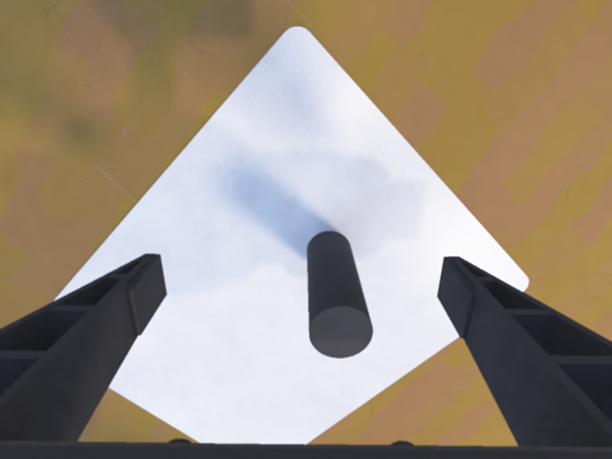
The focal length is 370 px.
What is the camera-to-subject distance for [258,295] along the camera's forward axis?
0.23 metres

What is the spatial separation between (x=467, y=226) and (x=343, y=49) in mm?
118

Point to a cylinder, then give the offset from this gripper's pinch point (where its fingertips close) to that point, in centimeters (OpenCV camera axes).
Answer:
(336,298), offset (1.4, 1.1, 1.0)

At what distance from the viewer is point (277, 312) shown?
0.774 ft

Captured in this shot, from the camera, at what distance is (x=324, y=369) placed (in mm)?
255

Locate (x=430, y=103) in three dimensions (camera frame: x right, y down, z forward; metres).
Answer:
(0.063, -0.063, 0.187)

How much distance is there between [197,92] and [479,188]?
0.517 feet

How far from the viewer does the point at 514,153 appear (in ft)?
0.65

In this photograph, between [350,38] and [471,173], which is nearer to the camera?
[350,38]

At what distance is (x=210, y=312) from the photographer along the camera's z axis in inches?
9.26

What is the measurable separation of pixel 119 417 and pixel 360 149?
25.6 centimetres

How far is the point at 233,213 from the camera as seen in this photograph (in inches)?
8.23

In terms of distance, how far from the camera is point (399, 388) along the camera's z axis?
0.26 m

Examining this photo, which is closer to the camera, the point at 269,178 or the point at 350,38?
the point at 350,38

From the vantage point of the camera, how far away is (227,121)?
0.19 m

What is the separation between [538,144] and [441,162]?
0.167 feet

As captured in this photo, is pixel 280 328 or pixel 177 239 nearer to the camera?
pixel 177 239

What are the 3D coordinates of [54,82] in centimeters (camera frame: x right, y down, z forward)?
(-12.3, -7.2, 18.2)
